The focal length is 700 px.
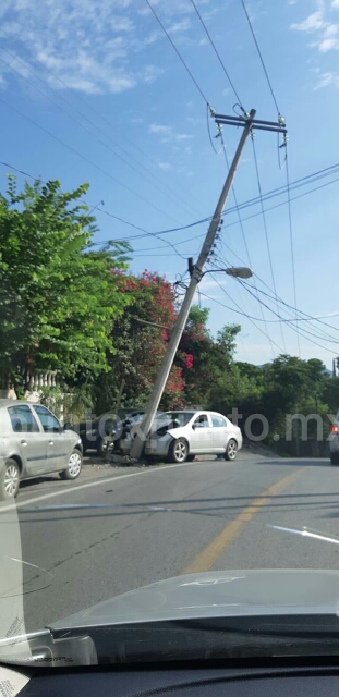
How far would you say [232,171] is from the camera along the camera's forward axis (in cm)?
2033

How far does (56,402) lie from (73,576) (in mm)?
11607

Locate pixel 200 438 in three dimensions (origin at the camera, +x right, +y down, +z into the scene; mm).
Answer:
(821, 2419, 18875)

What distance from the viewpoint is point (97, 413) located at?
21531 millimetres

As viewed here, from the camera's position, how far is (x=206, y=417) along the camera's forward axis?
1931cm

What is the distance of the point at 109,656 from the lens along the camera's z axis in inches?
115

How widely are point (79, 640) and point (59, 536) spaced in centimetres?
518

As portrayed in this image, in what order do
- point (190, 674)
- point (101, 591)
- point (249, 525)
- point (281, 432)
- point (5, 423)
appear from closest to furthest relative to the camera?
point (190, 674) → point (101, 591) → point (249, 525) → point (5, 423) → point (281, 432)

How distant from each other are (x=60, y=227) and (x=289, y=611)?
11750 mm

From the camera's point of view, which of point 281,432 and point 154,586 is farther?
point 281,432

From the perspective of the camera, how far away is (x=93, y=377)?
21.2 m

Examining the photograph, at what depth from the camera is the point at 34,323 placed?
13.9 meters

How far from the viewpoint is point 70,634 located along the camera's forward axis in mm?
3082

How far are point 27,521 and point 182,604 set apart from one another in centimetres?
569

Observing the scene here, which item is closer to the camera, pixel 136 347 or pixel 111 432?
pixel 111 432

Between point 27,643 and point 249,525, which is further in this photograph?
point 249,525

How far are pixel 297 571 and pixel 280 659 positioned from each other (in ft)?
6.03

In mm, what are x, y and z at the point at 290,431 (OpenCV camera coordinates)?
(6962, 4798, 40375)

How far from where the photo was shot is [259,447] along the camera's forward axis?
3688 cm

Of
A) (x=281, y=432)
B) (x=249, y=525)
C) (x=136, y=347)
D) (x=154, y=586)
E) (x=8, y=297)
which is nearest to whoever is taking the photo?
(x=154, y=586)

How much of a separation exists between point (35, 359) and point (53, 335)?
836mm

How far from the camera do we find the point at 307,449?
142 ft

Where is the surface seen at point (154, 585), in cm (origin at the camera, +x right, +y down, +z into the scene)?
(-9, 147, 434)
